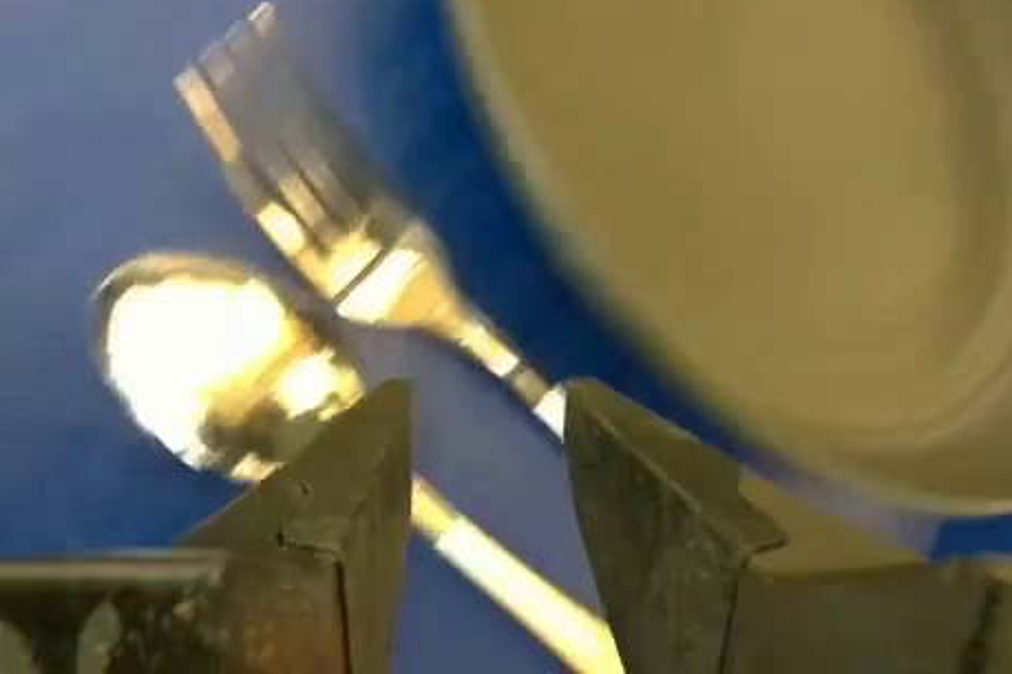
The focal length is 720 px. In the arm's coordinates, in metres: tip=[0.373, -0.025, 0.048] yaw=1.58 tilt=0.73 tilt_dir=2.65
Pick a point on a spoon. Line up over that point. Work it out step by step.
Spoon: pixel (202, 361)
Spot straight below the gripper: (398, 426)
Gap right in the picture ~ -0.040 m
Gap up in the picture ~ 0.010 m
Picture right, in the arm's axes = (cos(yaw), sin(yaw)) = (cos(1.58), sin(1.58)) = (-0.009, 1.000)
Picture up, in the arm's axes = (-sin(yaw), cos(yaw)) = (-1.000, -0.009)
Move = gap right * picture right + gap up * picture up = -0.040 * (-0.009, 1.000) + 0.010 * (-1.000, -0.009) = (-0.010, -0.040) m
Goal = tip + move = (0.373, -0.025) + (-0.010, -0.040) = (0.363, -0.065) m
Distance to move = sqrt((-0.010)**2 + (-0.040)**2) = 0.041 m
Lined up before the move (within 0.02 m)? 0.041 >= 0.02, so no
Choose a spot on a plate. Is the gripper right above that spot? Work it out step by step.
Plate: pixel (794, 144)
Spot straight below the gripper: (398, 426)
Gap right in the picture ~ 0.115 m
Gap up in the picture ~ 0.081 m
Picture right, in the arm's axes = (cos(yaw), sin(yaw)) = (cos(1.58), sin(1.58)) = (-0.009, 1.000)
Picture up, in the arm's axes = (-sin(yaw), cos(yaw)) = (-1.000, -0.009)
Move = gap right * picture right + gap up * picture up = 0.115 * (-0.009, 1.000) + 0.081 * (-1.000, -0.009) = (-0.082, 0.114) m
Goal = tip + move = (0.373, -0.025) + (-0.082, 0.114) = (0.291, 0.089) m
Distance to move = sqrt((-0.082)**2 + 0.114**2) = 0.140 m
Lined up (within 0.02 m)? 0.140 >= 0.02, so no
